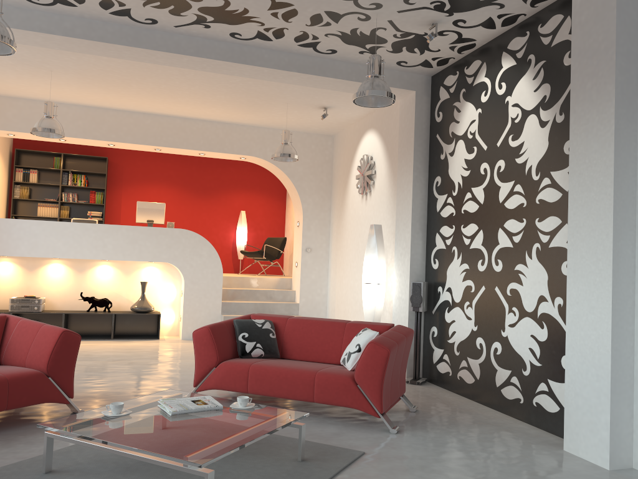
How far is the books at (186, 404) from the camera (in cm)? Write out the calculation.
Endpoints: (160, 408), (220, 403)
Actual span: about 39.4 cm
Apparent span = sqrt((220 - 160)^2 + (408 - 403)^2) = 60 px
Focal length: about 550 px
Depth = focal length * actual span / apparent span = 550 * 39.4 / 60 = 361.2 cm
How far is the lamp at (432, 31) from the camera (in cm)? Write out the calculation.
Endpoints: (436, 23), (429, 43)
Actual span: about 19.7 cm
Apparent span = sqrt((436 - 429)^2 + (43 - 23)^2) = 21 px
Depth = focal length * actual span / apparent span = 550 * 19.7 / 21 = 516.0 cm
